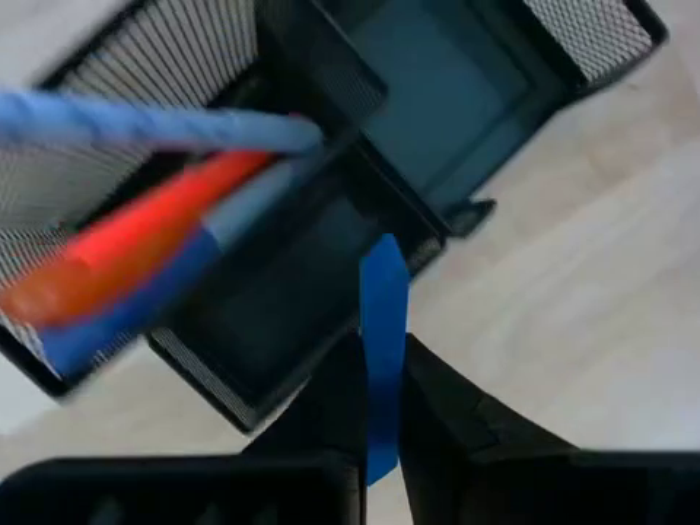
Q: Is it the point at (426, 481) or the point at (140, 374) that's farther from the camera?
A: The point at (140, 374).
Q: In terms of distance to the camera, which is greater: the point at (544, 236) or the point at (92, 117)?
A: The point at (544, 236).
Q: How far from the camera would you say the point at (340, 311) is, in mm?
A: Approx. 209 mm.
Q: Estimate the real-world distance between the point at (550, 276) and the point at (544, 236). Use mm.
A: Approx. 19 mm.
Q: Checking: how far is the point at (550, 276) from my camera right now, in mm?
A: Approx. 223 mm.
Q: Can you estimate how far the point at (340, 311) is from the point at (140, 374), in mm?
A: Approx. 91 mm.
